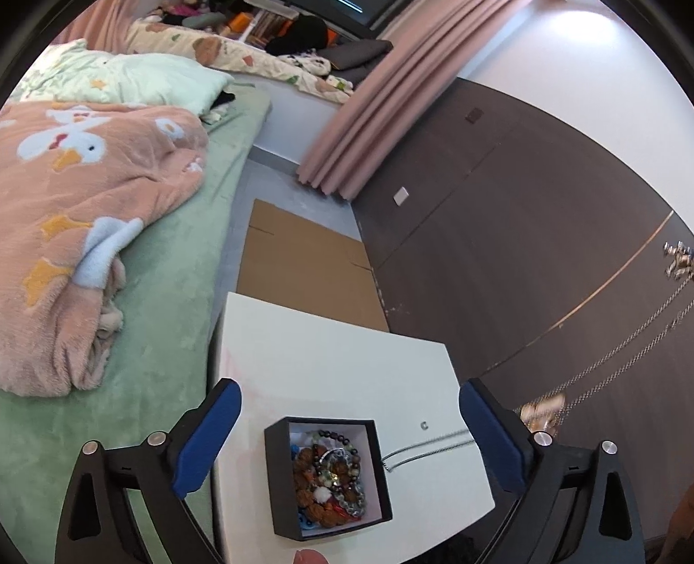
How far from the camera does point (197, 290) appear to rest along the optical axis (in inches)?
12.31

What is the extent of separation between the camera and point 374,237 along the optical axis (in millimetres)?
1535

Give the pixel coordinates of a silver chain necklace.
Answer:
(426, 454)

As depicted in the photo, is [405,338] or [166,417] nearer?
[166,417]

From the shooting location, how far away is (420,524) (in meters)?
0.247

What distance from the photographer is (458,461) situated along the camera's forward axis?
1.172 feet

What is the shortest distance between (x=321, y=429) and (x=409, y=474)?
164mm

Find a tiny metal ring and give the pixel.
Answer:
(425, 425)

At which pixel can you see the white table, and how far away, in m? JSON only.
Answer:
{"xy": [329, 362], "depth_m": 0.360}

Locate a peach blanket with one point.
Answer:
[79, 215]

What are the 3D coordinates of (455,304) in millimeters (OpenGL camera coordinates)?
(404, -79, -964)

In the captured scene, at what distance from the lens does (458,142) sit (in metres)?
1.161

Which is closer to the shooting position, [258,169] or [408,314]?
[408,314]

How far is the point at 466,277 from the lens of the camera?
958 millimetres

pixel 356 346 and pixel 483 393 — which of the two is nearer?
pixel 483 393

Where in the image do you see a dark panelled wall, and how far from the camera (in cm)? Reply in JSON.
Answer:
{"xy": [503, 241], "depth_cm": 86.1}

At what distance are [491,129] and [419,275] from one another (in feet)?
2.583

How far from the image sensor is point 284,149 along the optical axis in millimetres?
1562

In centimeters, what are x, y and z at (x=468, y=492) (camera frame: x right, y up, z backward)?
(20.0, -33.9, -31.7)

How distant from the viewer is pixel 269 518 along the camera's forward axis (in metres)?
0.181

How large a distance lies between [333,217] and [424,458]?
1.477 meters

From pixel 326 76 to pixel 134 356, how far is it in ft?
5.677

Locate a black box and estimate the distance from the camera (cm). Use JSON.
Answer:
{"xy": [382, 473], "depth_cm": 22.7}
